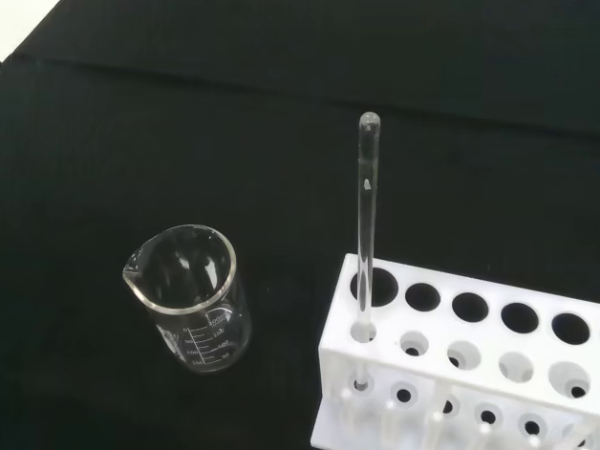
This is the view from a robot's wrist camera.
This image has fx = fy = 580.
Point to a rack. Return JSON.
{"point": [470, 358]}
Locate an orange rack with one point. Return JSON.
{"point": null}
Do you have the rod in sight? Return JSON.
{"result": true}
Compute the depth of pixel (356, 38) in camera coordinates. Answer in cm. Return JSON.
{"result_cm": 66.7}
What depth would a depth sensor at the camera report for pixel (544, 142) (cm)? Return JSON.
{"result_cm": 55.3}
